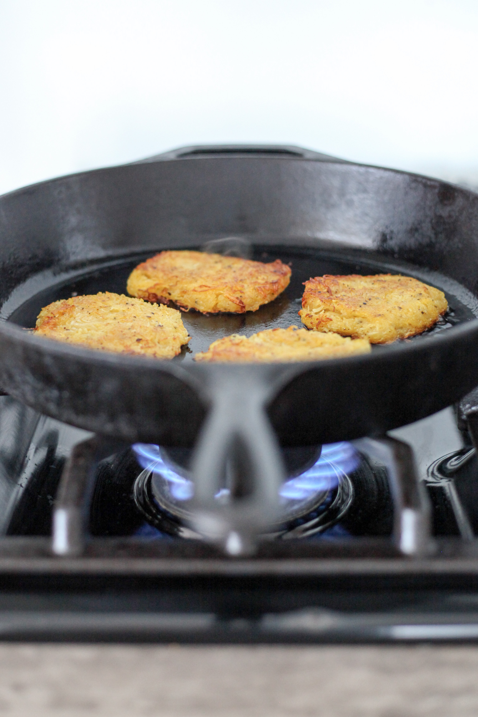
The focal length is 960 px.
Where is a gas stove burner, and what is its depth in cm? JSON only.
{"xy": [298, 493], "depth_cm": 45.2}
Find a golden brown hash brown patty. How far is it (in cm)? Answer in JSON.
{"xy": [283, 346], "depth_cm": 45.4}
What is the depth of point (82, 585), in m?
0.37
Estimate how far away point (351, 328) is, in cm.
51.1
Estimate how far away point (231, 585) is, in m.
0.37
